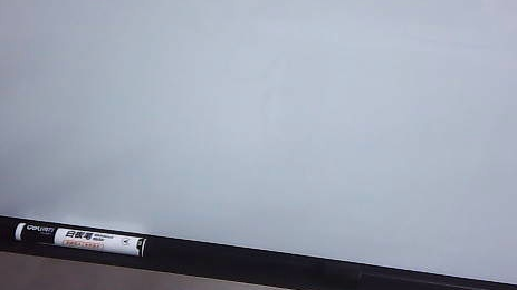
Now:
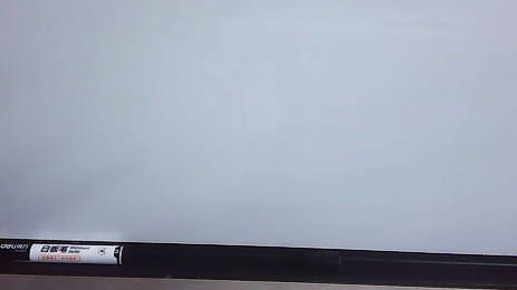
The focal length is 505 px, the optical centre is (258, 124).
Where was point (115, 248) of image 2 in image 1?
[138, 239]
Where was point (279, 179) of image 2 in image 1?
[306, 187]
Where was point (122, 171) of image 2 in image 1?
[152, 165]
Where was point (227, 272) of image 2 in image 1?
[244, 275]
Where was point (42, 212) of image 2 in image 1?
[70, 197]
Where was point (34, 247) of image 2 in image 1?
[59, 231]
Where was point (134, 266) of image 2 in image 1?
[155, 259]
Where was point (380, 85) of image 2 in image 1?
[416, 105]
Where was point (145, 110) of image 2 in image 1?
[182, 108]
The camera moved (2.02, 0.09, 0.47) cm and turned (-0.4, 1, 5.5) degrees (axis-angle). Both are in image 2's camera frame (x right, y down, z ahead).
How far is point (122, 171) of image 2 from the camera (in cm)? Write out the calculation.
Match in image 1: (152, 165)
Lens distortion: small
Corrected for the turn = (152, 165) rotated by (0.4, -1, -5.5) degrees = (147, 172)
Disparity in x = 147 − 122 = 25 px
Pixels from centre = 147 − 258 = -111 px
Depth = (focal length × move right − pixels from centre × move ahead) ÷ disparity = (505 × 2.02 − (-111) × 0.47) ÷ 25 = (1020.1 − (-52.17)) ÷ 25 = 1072.27 ÷ 25 = 42.9 cm
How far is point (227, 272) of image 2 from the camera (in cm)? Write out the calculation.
Match in image 1: (244, 275)
Lens distortion: small
Corrected for the turn = (244, 275) rotated by (0.4, -1, -5.5) degrees = (250, 272)
Disparity in x = 250 − 227 = 23 px
Pixels from centre = 250 − 258 = -8 px
Depth = (focal length × move right − pixels from centre × move ahead) ÷ disparity = (505 × 2.02 − (-8) × 0.47) ÷ 23 = (1020.1 − (-3.76)) ÷ 23 = 1023.86 ÷ 23 = 44.5 cm
